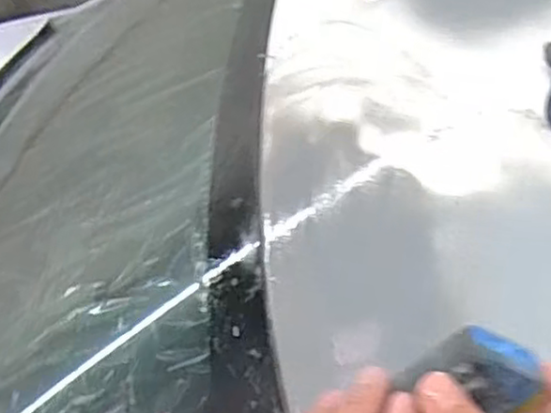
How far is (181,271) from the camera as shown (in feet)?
1.937

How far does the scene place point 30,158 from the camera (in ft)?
5.007

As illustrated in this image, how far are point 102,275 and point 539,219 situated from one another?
395mm

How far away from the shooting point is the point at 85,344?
606 millimetres

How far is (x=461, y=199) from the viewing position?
482 millimetres

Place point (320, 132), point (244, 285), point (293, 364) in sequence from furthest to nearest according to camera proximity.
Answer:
point (320, 132) > point (244, 285) > point (293, 364)

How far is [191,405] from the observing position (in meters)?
0.509

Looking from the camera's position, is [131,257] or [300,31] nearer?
[131,257]

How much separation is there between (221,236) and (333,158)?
11.6cm

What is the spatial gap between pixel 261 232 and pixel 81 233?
0.767ft

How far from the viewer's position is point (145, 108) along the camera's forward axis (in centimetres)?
84.0

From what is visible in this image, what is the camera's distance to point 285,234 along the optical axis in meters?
0.545

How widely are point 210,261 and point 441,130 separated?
21.8 centimetres

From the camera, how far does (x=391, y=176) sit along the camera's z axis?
20.54 inches

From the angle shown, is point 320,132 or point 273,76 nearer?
point 320,132

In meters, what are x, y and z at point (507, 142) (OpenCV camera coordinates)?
(0.173, -0.049, 0.494)

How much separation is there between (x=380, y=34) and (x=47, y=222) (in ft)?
1.292

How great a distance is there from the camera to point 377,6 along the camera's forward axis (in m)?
0.696

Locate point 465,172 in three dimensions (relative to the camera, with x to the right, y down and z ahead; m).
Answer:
(0.141, -0.026, 0.494)

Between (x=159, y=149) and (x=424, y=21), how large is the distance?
302 millimetres

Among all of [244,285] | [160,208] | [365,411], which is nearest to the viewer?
[365,411]

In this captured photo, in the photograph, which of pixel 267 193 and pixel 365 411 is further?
pixel 267 193

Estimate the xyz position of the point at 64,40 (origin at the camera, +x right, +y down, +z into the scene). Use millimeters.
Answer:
(-387, -309, 1398)
